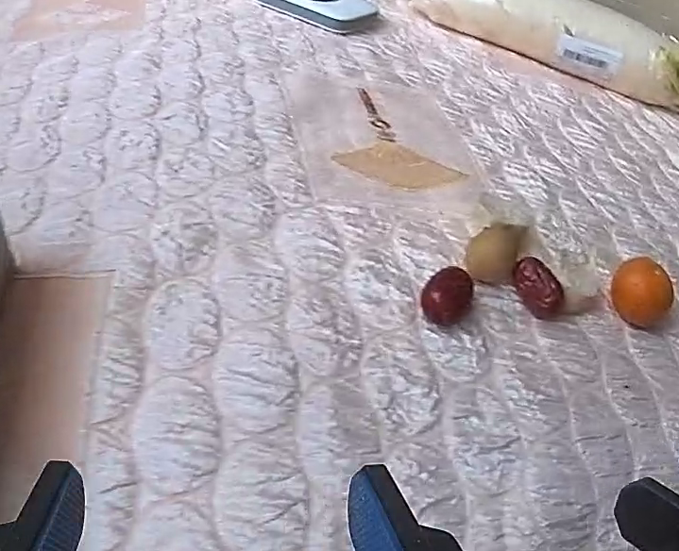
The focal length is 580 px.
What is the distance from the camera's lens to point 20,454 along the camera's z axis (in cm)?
16.3

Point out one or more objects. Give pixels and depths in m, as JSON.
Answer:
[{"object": "yellowish longan", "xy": [493, 252], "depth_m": 0.252}, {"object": "wrapped white radish", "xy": [571, 35], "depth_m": 0.429}]

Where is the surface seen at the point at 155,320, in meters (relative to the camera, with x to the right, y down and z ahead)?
(-0.069, 0.017, 0.212)

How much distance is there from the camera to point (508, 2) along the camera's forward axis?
16.82 inches

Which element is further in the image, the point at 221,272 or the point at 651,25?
the point at 651,25

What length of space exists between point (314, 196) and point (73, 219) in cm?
11.4

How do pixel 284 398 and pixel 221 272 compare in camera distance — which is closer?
pixel 284 398

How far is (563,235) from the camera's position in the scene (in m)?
0.305

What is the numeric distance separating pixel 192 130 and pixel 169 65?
0.271ft

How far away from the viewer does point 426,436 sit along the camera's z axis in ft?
0.669

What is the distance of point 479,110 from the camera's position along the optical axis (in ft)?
1.253

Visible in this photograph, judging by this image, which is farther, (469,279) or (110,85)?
(110,85)

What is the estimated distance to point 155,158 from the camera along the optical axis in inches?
10.98

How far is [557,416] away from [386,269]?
0.096 meters

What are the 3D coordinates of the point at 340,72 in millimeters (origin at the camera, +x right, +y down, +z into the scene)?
(5, -138, 380)

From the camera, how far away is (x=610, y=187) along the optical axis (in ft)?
1.168

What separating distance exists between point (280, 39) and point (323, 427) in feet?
1.003

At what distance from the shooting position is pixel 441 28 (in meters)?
0.474
